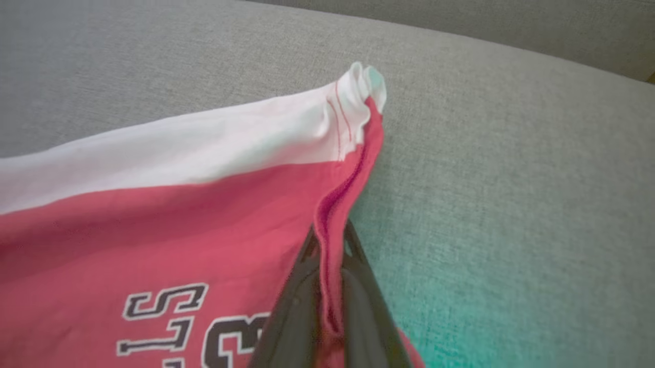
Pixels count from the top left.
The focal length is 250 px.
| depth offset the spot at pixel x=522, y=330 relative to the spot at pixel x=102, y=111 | -1.7 in |
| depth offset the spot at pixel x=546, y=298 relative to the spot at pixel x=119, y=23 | -2.9 in |
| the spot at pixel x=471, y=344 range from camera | 3.4 in |
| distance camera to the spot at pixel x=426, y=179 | 4.2 in |
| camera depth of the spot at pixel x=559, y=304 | 3.5 in |
